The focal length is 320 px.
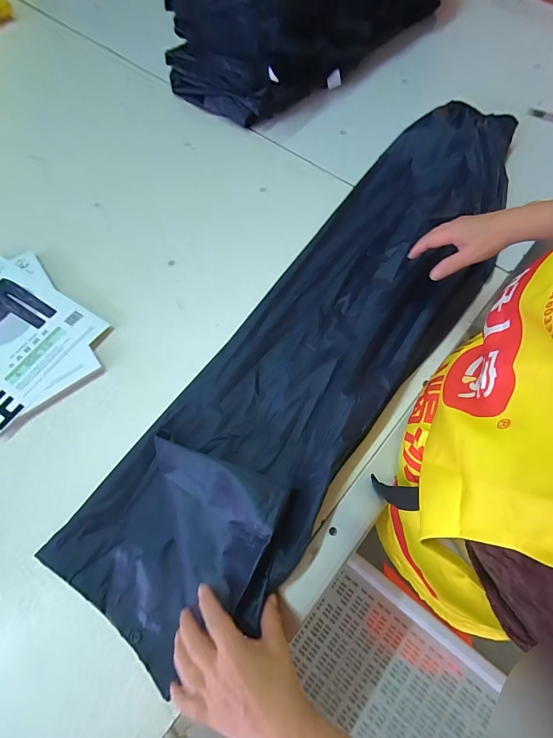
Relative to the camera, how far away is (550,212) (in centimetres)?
35.7

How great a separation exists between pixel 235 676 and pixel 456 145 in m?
0.852

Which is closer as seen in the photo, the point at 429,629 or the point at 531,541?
the point at 531,541

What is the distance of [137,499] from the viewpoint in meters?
0.425

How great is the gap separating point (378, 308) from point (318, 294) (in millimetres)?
102

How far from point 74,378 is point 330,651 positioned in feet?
3.574

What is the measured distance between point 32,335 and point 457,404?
1.969ft

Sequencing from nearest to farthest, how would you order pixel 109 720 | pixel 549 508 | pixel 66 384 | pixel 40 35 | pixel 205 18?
pixel 549 508
pixel 109 720
pixel 66 384
pixel 205 18
pixel 40 35

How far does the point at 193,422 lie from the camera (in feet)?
1.479

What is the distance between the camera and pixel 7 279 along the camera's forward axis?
58.8 cm

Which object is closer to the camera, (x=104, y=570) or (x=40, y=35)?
(x=104, y=570)

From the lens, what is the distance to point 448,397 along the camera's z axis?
0.260m

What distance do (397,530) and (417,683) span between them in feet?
3.067

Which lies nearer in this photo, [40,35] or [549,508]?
[549,508]

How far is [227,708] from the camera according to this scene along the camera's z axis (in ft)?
0.896

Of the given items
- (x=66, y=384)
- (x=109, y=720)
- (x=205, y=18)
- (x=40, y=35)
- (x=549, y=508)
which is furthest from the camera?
(x=40, y=35)

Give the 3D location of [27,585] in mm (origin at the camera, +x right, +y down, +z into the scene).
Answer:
(-296, 262, 409)

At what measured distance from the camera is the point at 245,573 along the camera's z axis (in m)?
0.345

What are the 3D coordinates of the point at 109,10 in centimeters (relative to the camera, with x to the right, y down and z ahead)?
(-44.9, -98.0, 98.2)

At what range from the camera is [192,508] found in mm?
400

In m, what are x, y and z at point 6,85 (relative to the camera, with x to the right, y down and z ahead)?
(-0.656, -0.694, 0.899)

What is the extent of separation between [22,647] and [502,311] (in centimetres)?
61.3

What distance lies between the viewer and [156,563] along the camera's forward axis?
0.392 metres
